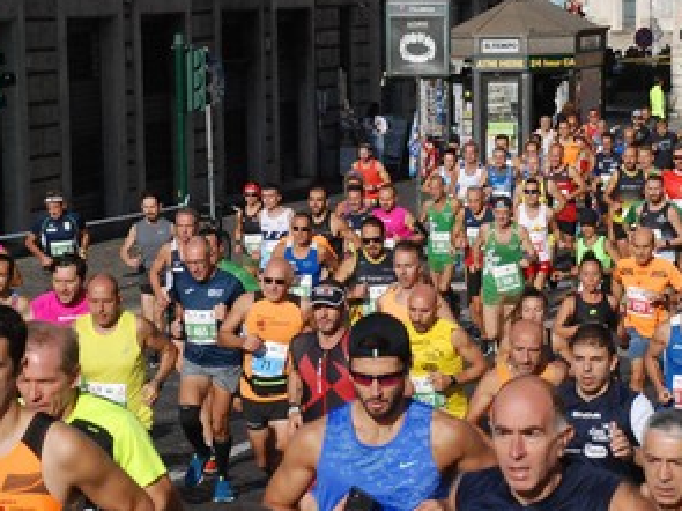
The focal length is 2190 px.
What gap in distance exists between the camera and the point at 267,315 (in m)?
13.5

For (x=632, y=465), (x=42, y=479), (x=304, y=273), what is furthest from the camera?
(x=304, y=273)

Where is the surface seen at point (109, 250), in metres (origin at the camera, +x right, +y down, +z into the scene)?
(-3.18, -0.06, 30.20)

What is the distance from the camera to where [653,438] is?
7075 millimetres

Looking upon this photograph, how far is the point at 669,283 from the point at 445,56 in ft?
47.5

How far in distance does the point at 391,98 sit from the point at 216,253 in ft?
109

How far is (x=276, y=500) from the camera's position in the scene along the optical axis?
7405 mm

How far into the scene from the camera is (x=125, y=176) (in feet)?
109

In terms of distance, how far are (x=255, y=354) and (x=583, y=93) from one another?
94.2 ft

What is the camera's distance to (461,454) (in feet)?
23.8

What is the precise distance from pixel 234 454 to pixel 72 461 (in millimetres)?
8848

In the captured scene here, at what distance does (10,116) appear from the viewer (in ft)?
96.9

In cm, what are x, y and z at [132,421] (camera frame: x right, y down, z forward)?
(-68, 54, 713)

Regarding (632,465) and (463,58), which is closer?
(632,465)

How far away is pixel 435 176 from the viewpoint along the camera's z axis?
22.3 metres

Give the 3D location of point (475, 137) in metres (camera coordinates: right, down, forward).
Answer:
(2.17, -1.91, 35.39)

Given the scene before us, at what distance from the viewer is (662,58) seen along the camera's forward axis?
231ft

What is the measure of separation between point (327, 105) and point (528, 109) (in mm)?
7553

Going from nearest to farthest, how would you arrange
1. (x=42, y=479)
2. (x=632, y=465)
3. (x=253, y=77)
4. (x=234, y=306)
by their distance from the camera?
(x=42, y=479), (x=632, y=465), (x=234, y=306), (x=253, y=77)

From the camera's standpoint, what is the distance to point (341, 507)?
23.0 feet

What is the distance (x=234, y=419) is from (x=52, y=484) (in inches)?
417

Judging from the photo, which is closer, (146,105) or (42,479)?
(42,479)

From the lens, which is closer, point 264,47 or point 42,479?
point 42,479
